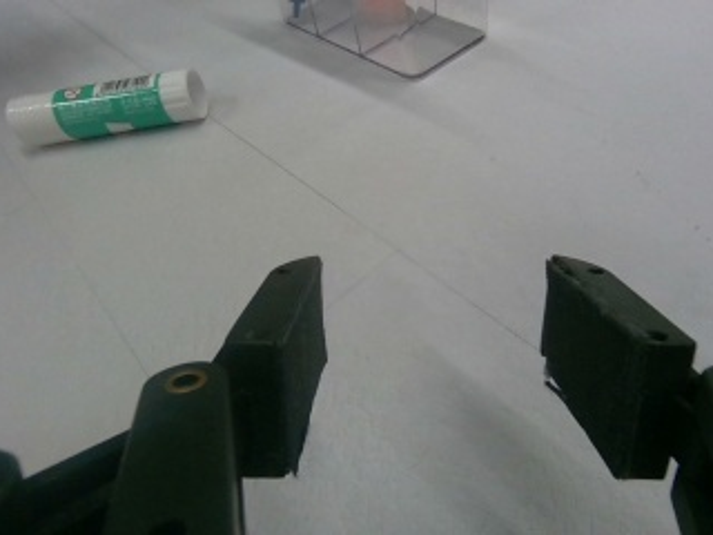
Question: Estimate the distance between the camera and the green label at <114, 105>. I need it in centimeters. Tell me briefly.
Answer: 24.1 cm or so.

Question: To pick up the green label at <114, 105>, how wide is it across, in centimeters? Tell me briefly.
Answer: About 2.3 cm.

